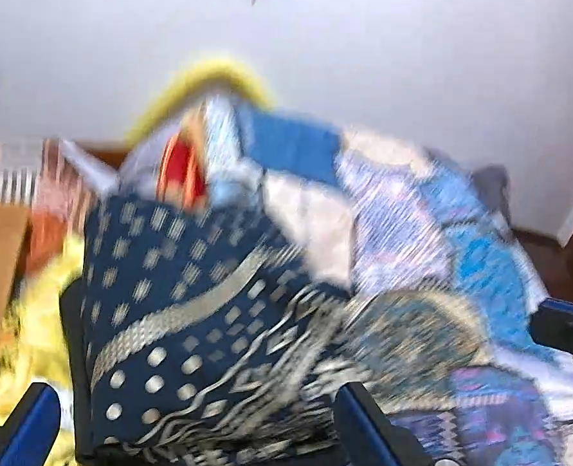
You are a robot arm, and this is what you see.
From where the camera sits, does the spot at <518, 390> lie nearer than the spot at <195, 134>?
Yep
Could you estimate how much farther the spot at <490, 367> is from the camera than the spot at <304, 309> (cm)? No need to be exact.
Approximately 13 centimetres
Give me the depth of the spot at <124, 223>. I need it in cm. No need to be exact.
Approximately 28 centimetres
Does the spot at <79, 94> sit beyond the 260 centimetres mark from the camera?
Nope
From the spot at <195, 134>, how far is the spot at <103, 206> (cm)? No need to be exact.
Approximately 30 centimetres
